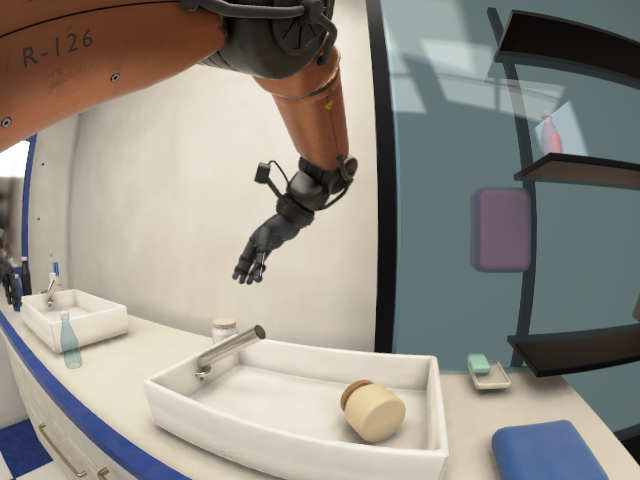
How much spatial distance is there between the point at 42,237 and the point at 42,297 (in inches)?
33.23

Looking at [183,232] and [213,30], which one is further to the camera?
[183,232]

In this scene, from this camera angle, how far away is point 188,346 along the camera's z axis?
32.78 inches

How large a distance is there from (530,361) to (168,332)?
1.14m

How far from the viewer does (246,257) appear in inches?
18.94

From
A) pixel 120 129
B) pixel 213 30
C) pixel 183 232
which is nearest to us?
pixel 213 30

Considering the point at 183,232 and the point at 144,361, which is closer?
the point at 144,361

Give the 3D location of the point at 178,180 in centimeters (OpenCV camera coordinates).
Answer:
(-60.3, -25.3, 110.3)

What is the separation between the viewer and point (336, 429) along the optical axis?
432mm

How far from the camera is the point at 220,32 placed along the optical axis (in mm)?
105

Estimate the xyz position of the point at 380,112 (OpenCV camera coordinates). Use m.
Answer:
(0.160, -0.337, 0.697)

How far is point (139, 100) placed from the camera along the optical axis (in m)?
1.22

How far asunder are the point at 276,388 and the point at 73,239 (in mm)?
1855

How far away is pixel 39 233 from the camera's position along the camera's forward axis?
4.149 ft

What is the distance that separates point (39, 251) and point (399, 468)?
2.23 meters

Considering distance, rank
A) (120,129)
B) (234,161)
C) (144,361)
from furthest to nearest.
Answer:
(120,129) > (234,161) > (144,361)

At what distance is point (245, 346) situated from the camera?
0.50 m

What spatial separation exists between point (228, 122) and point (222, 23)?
1.03m

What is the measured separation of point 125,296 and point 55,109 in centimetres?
154.6

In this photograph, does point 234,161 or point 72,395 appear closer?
point 72,395

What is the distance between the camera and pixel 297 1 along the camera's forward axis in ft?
0.39

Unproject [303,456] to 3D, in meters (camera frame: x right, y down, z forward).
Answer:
(-0.022, 0.287, 0.305)

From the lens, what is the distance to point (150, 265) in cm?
116.9
